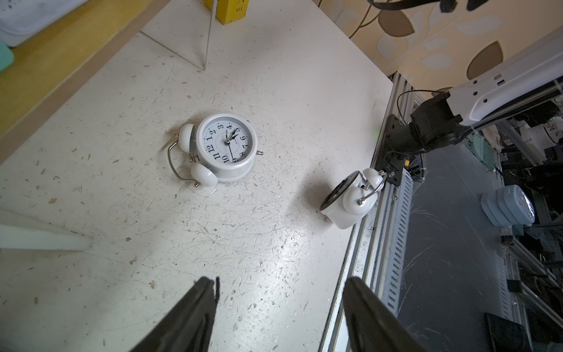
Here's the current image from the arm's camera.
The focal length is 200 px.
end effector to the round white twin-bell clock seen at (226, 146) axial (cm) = 19.1
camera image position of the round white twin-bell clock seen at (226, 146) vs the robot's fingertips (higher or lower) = higher
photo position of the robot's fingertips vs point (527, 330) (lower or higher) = higher
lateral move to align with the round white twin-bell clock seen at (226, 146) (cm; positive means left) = 7.2
